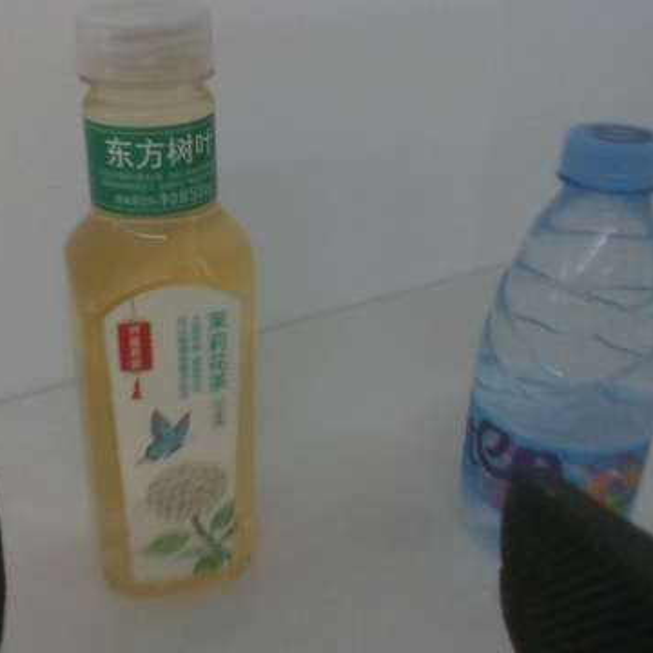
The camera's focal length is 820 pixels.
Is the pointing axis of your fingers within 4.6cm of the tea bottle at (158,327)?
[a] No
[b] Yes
b
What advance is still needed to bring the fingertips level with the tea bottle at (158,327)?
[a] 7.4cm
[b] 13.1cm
b
